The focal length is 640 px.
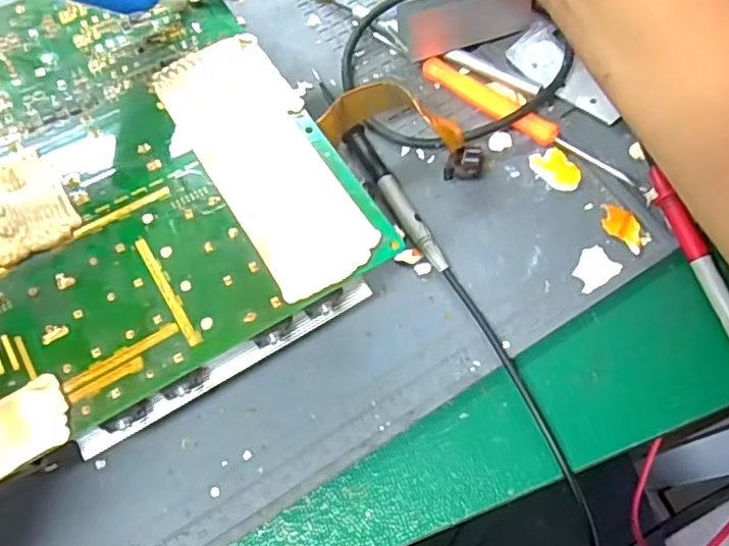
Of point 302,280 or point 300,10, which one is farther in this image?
point 300,10

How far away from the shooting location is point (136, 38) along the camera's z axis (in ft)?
0.969

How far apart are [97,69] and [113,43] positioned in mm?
16

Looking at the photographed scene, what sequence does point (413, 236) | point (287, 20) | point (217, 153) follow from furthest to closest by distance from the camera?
point (287, 20), point (413, 236), point (217, 153)

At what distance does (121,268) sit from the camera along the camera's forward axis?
0.798 ft

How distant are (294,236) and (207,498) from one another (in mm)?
114

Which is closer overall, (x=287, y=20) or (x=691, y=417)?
(x=691, y=417)

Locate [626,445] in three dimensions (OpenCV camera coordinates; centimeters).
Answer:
(10.8, 7.1, 26.3)

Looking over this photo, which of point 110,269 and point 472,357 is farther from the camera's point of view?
point 472,357

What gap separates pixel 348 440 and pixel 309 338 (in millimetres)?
48

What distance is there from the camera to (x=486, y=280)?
0.961 ft

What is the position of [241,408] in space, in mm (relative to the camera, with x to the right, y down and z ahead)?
(-53, 59, 277)

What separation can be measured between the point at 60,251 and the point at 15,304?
2.5cm

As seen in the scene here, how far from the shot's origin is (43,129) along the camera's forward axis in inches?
10.71

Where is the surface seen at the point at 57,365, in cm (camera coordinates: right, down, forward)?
(-10.9, 3.3, 22.7)

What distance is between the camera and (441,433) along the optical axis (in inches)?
10.62

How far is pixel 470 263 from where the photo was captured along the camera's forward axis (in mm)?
296

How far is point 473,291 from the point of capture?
0.290m

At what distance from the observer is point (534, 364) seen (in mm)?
279

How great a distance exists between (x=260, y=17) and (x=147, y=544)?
278mm

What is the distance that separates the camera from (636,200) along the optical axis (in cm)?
29.9

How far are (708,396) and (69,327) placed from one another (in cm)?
25.7

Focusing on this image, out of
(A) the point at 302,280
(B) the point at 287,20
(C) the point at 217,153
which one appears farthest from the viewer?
(B) the point at 287,20
